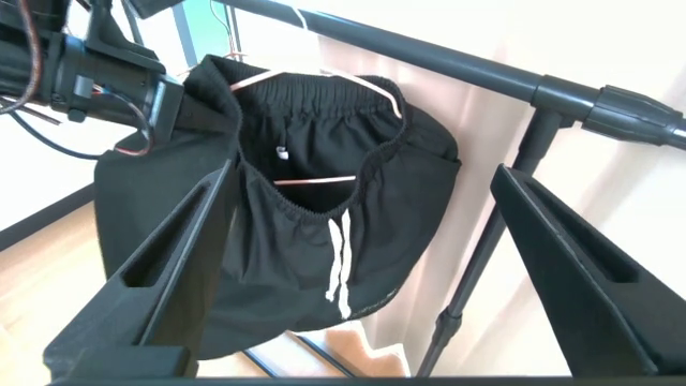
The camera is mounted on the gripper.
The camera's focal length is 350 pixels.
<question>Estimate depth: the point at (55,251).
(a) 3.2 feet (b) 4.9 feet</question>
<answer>b</answer>
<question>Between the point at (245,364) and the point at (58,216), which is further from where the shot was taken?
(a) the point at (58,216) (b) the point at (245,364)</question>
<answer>a</answer>
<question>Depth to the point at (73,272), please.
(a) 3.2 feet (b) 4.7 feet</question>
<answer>b</answer>
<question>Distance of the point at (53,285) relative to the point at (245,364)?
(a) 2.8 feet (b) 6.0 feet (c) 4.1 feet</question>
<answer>a</answer>
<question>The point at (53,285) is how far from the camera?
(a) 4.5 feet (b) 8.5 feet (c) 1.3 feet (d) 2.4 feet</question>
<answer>a</answer>
